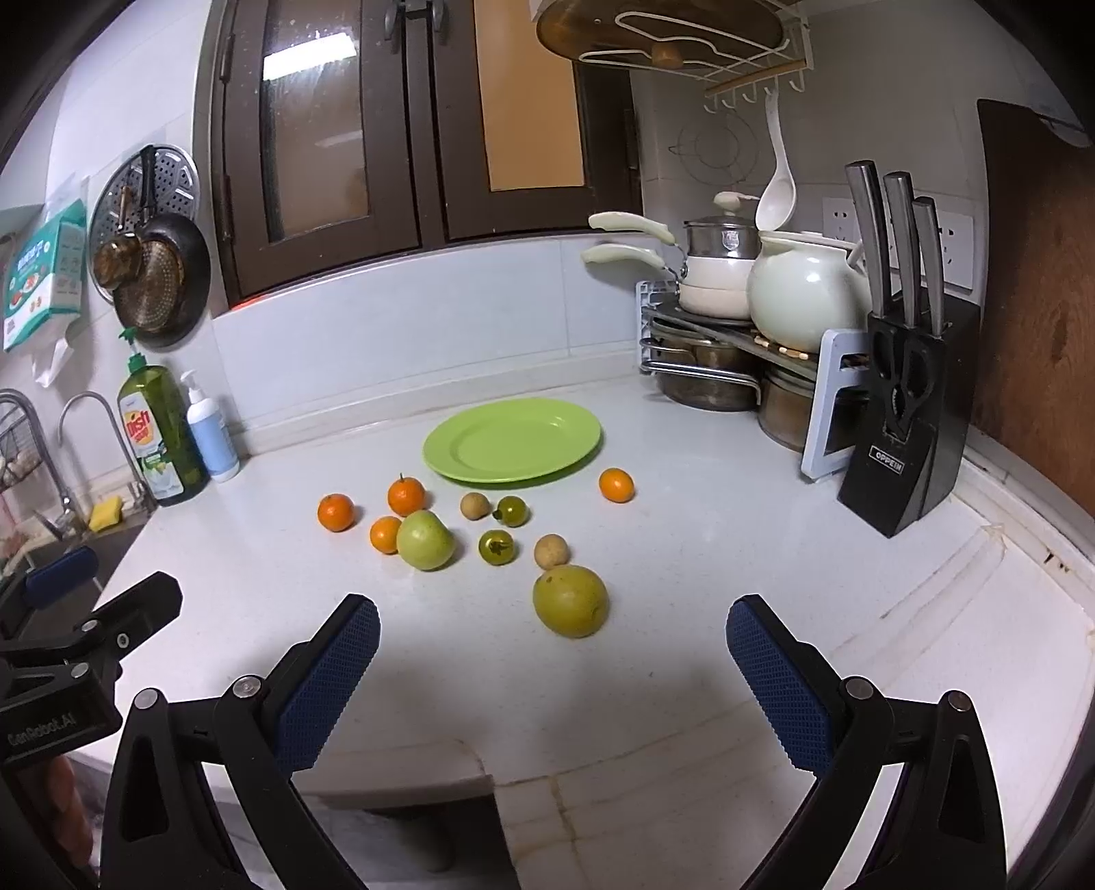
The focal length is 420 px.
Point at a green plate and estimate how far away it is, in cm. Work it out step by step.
Position in the image: (514, 440)
Endpoints: (423, 453), (600, 428)
Apparent size = √((600 − 423)² + (453 − 428)²) = 179 px
Physical size ≈ 21.6 cm
Distance from the camera = focal length × physical size ÷ apparent size = 420 × 21.6 ÷ 179 = 50.7 cm
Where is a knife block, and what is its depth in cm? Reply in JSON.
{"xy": [895, 480], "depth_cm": 29.7}
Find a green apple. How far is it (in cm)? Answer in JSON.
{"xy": [423, 542], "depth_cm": 32.3}
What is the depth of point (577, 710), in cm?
22.5
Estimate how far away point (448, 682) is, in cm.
24.7
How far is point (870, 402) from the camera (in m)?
0.317
